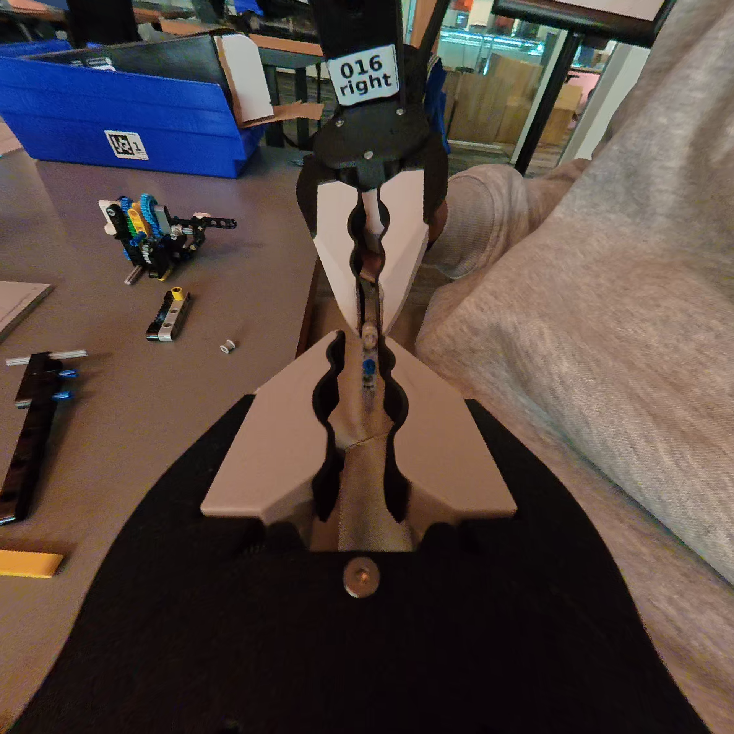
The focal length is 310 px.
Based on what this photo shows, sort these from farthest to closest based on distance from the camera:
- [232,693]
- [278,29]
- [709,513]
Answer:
1. [278,29]
2. [709,513]
3. [232,693]

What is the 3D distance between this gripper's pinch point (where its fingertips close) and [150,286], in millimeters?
225

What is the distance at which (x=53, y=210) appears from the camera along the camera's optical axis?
33.1 centimetres

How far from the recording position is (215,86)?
1.168 ft

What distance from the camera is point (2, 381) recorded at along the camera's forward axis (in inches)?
7.50

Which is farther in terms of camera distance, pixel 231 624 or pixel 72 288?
pixel 72 288

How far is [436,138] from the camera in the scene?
184 millimetres

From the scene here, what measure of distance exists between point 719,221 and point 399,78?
178mm

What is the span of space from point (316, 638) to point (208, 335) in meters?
0.231

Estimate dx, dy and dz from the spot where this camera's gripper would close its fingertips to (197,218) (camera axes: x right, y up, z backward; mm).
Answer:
(-152, 118, -123)

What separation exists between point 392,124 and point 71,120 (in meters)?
0.450

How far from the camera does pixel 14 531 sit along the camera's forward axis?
0.462ft

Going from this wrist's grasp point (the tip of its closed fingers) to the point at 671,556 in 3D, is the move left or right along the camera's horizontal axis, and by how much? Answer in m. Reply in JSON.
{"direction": "right", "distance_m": 0.096}

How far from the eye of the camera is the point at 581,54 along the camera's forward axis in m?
3.316

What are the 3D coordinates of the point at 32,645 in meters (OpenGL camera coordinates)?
(-0.128, -0.107, -0.118)

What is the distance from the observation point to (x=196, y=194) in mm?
395

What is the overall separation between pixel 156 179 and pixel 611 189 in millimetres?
508

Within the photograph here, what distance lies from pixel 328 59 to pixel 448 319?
6.42 inches

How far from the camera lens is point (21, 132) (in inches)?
15.22

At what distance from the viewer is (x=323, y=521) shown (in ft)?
0.578

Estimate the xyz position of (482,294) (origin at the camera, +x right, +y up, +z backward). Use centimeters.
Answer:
(5.2, 3.3, -13.9)

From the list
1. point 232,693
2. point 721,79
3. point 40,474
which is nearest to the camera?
point 232,693

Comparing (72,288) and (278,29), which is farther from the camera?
(278,29)

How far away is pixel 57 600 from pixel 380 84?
306 mm

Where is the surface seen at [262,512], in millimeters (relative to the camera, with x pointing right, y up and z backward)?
(-21, -30, -63)

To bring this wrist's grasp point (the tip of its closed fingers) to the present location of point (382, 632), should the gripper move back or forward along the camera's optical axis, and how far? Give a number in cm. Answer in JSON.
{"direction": "back", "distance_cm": 10.8}
